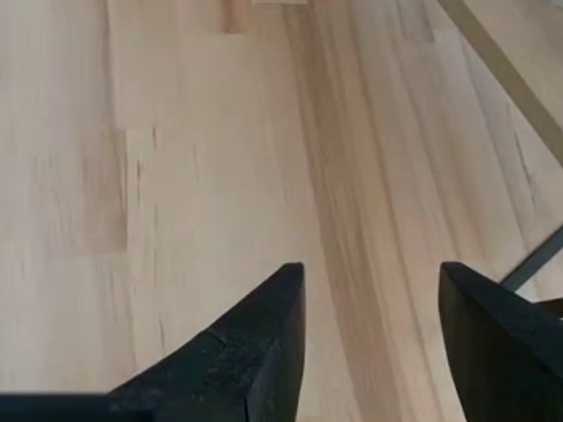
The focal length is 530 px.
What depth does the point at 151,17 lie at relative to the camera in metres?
0.34

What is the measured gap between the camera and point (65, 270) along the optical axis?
28.6 cm

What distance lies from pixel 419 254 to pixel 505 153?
0.11 m

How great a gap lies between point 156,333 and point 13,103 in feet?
0.50

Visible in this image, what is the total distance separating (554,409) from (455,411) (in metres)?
0.27

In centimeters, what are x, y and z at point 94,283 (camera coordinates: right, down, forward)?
(-9.7, 3.8, 28.7)

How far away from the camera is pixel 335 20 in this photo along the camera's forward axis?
0.38m

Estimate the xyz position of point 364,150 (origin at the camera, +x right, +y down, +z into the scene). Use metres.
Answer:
(0.056, -0.041, 0.348)

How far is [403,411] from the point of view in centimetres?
30.2

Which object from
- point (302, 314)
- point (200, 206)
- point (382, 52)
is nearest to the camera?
point (302, 314)

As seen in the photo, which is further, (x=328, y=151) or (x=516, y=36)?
(x=328, y=151)

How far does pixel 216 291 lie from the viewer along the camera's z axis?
11.80 inches

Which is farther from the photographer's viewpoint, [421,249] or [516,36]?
[421,249]

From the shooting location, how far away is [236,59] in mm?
347

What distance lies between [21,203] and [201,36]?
0.15 metres

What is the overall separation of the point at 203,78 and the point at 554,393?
30.7cm

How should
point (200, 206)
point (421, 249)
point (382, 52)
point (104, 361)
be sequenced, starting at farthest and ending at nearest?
point (382, 52), point (421, 249), point (200, 206), point (104, 361)

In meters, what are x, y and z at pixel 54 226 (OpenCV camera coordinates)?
(-0.119, 0.008, 0.291)

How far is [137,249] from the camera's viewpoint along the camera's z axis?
297 mm

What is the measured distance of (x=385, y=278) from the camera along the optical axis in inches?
12.77

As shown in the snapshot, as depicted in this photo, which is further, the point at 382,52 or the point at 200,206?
the point at 382,52

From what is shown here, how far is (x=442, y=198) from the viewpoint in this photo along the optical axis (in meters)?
0.35

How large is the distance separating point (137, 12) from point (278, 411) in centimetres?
32.1
